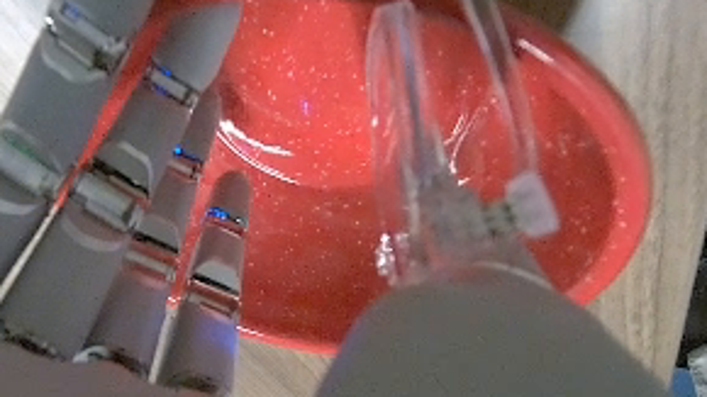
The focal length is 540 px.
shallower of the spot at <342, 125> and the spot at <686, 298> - the spot at <342, 125>
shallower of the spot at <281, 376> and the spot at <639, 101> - the spot at <639, 101>
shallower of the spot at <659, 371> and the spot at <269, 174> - the spot at <269, 174>
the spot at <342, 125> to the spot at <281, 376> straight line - 0.286 metres
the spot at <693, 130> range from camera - 0.199 metres
